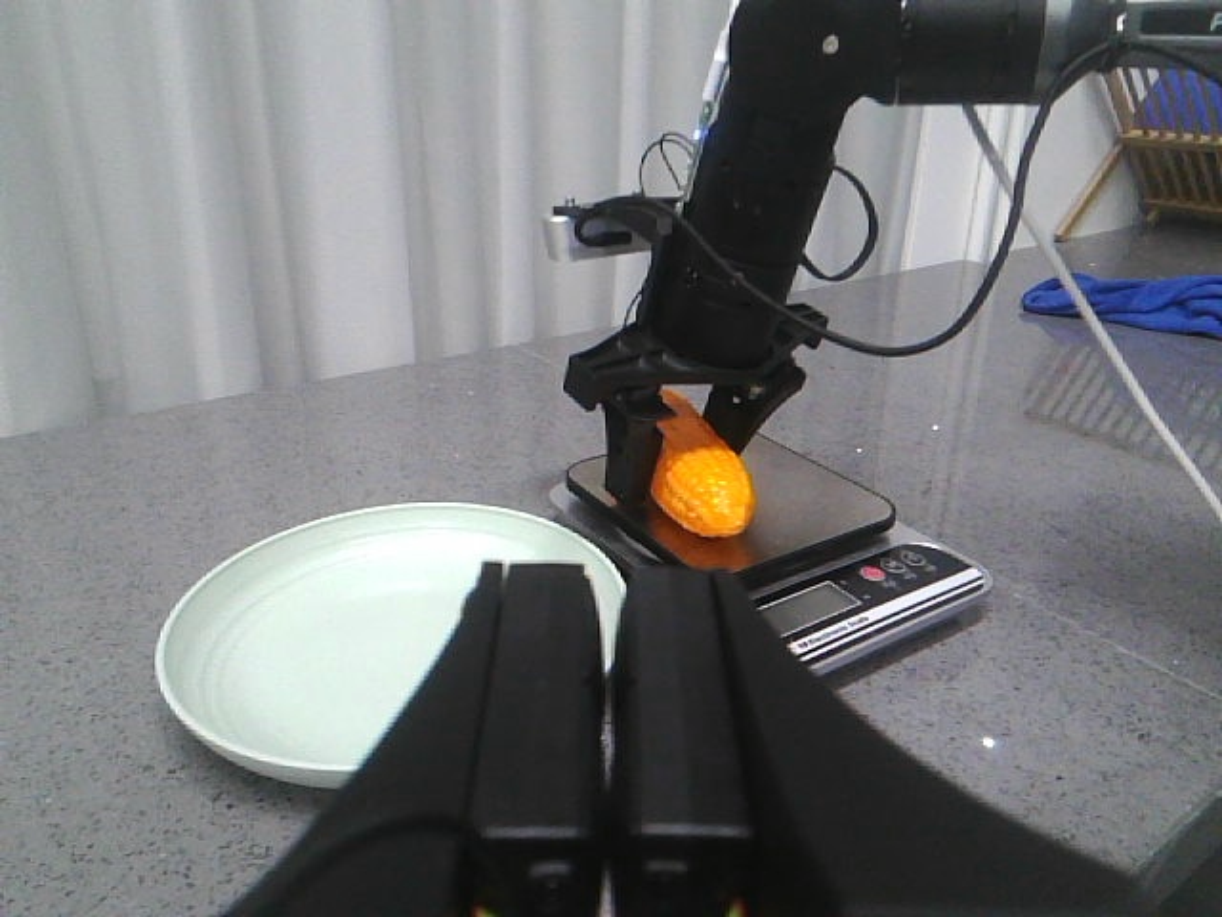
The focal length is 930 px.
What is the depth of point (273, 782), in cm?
35.2
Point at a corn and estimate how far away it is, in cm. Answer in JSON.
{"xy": [701, 488], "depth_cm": 45.3}
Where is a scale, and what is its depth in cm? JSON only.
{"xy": [846, 581], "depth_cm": 44.6}
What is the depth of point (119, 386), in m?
0.721
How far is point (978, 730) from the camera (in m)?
0.384
